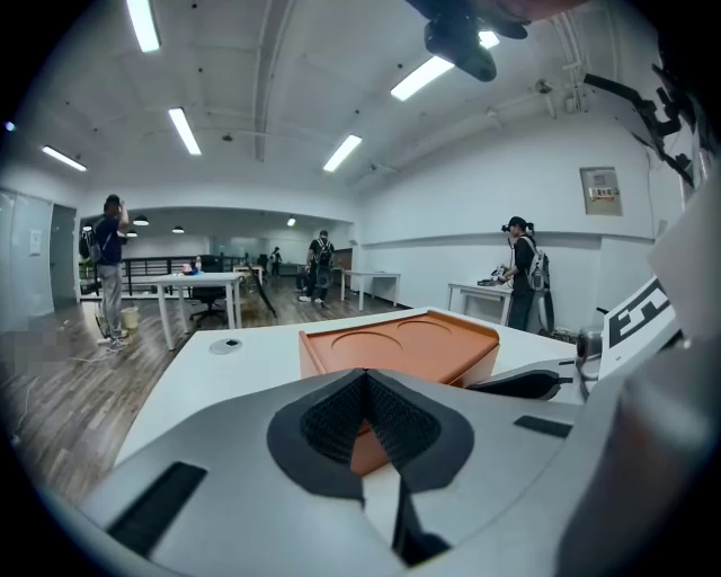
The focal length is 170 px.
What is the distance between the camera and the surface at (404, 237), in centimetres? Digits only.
343.7
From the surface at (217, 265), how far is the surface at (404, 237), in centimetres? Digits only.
356.2
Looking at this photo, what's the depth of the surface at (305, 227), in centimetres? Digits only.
563.3
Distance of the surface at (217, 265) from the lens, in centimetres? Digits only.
236.2
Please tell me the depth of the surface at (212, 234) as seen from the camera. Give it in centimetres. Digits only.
419.8
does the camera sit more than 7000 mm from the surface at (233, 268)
Nope
